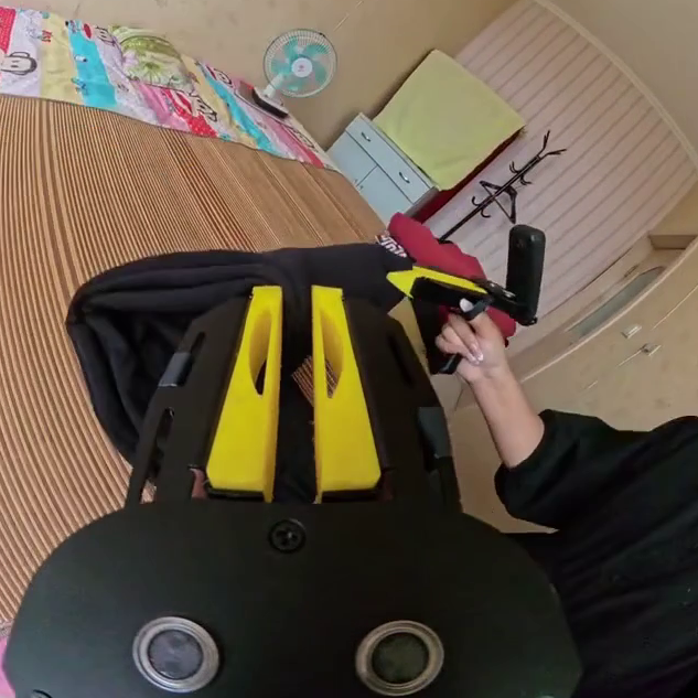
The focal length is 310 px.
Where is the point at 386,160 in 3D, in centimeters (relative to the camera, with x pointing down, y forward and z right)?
(-149.9, 222.0, 34.7)

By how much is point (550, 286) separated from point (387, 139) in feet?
6.22

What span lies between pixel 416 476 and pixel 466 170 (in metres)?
2.67

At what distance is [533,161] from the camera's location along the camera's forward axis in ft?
6.63

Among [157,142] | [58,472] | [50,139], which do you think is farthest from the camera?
[157,142]

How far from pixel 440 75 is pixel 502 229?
55.75 inches

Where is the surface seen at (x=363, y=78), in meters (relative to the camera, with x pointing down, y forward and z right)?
(-2.027, 1.803, 0.186)

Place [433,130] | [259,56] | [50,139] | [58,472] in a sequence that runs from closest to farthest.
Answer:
1. [58,472]
2. [50,139]
3. [259,56]
4. [433,130]

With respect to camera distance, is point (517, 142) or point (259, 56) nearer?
point (259, 56)

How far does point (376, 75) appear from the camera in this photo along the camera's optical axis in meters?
1.84

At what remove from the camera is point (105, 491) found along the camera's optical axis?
0.26 m

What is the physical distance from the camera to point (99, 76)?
0.47 metres

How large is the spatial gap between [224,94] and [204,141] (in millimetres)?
625

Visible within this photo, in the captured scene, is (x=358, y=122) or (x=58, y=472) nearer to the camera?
(x=58, y=472)

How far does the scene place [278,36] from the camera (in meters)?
1.00

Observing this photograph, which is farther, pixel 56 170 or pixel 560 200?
pixel 560 200

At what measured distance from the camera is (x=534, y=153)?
6.821 feet

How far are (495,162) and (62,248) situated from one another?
2930 mm

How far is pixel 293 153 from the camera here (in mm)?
1180

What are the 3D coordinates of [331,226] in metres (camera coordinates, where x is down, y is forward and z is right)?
(-0.427, 1.036, -0.056)

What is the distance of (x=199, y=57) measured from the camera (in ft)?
3.24

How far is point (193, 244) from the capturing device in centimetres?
53.3

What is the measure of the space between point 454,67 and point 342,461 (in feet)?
9.74
